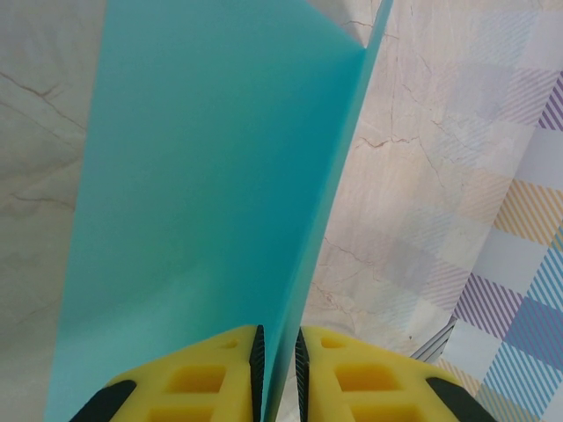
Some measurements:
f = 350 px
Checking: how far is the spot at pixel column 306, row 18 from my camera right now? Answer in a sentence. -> Its depth is about 4.4in.
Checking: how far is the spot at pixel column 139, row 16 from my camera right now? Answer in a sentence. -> Its depth is about 3.0in.
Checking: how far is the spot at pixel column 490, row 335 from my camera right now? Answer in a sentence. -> Its depth is about 23.2in.
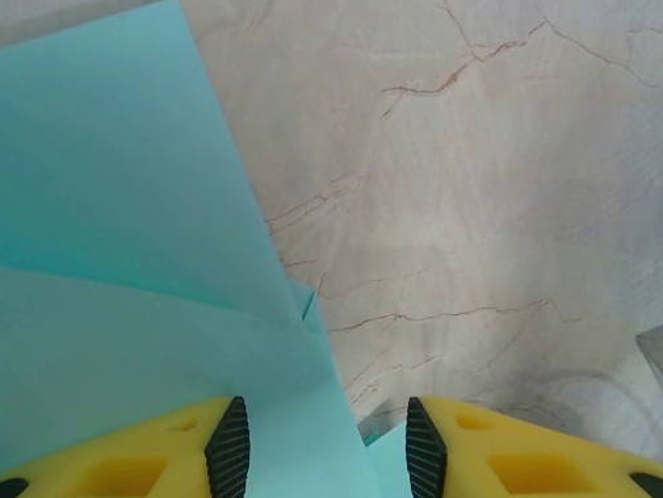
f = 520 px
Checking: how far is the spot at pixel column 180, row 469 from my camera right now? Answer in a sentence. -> Its depth is about 2.6in.
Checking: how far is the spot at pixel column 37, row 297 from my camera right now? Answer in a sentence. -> Its depth is about 2.7in.
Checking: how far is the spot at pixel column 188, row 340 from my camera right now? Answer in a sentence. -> Its depth is about 3.4in.
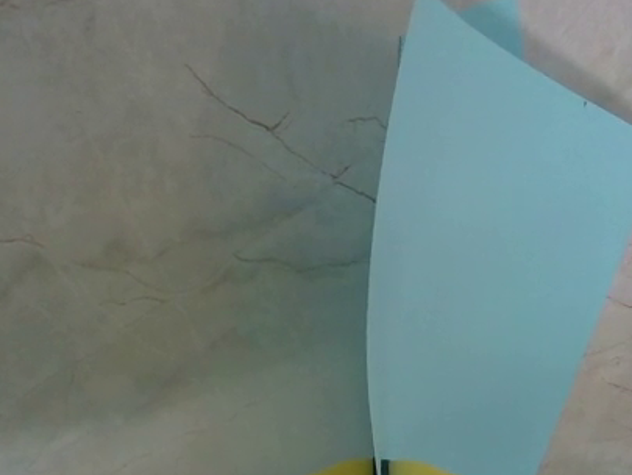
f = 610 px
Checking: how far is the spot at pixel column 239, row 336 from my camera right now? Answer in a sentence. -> Its depth is about 4.3in.
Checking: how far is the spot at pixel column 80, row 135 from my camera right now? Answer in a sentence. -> Its depth is about 3.5in.
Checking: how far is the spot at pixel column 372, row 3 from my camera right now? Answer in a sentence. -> Its depth is about 3.9in.
